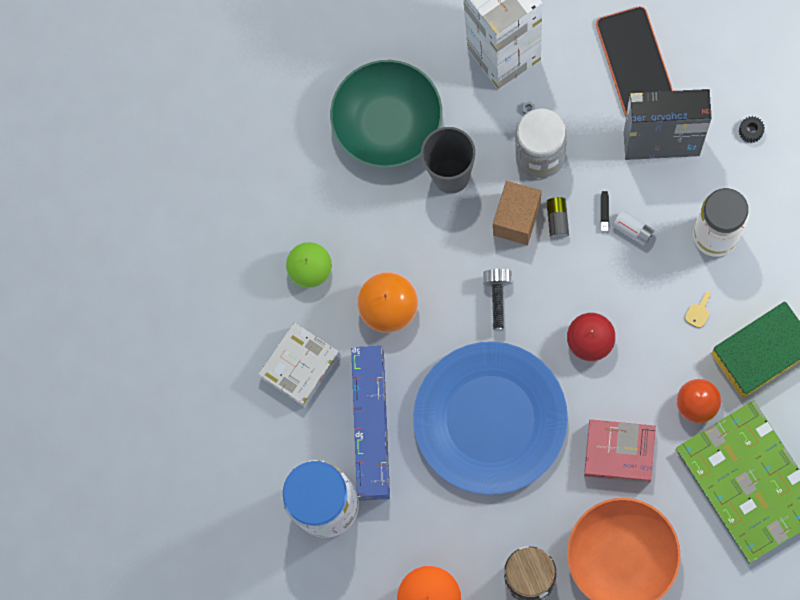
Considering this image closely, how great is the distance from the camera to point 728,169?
250.0 cm

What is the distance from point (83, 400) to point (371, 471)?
0.402 meters

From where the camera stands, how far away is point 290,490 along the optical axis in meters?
2.304

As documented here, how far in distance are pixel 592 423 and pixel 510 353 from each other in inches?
5.55

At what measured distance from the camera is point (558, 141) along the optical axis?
2.405 m

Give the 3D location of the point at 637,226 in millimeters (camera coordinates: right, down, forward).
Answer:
(311, -96, 2465)

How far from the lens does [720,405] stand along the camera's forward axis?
7.877ft

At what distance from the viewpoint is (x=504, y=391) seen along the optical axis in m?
2.453

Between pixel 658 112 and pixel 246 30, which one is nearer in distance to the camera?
pixel 658 112

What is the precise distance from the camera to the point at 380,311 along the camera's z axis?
95.26 inches

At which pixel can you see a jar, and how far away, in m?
(540, 143), 2.406 m

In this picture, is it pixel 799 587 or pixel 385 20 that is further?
pixel 385 20

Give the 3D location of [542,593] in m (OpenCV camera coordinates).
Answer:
(0.173, 0.356, 2.283)

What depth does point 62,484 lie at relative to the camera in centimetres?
246.9

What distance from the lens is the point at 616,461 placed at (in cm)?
240.0

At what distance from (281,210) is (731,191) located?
59.9 cm

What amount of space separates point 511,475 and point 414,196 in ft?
1.302

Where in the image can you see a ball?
(698, 400)
